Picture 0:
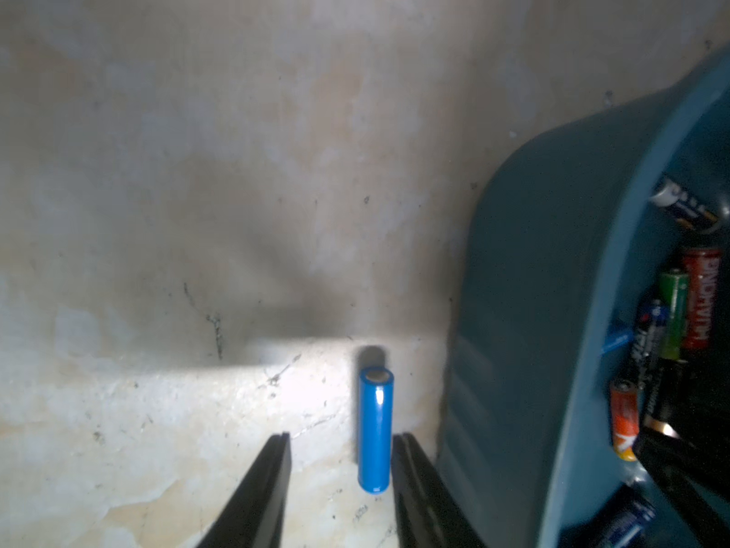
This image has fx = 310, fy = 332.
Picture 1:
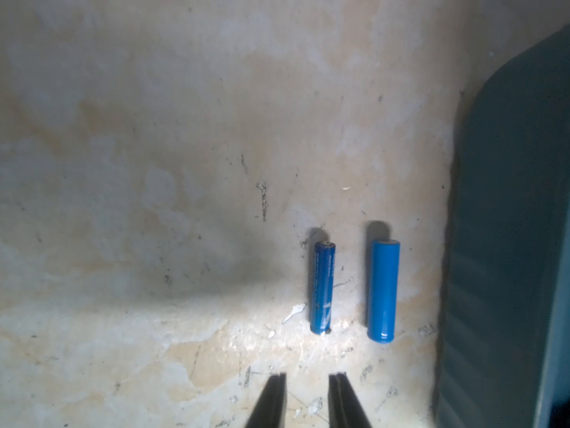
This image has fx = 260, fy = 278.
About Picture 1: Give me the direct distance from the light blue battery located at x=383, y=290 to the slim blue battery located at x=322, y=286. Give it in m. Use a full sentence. The estimated distance from the slim blue battery located at x=322, y=286 to the light blue battery located at x=383, y=290 is 0.030 metres.
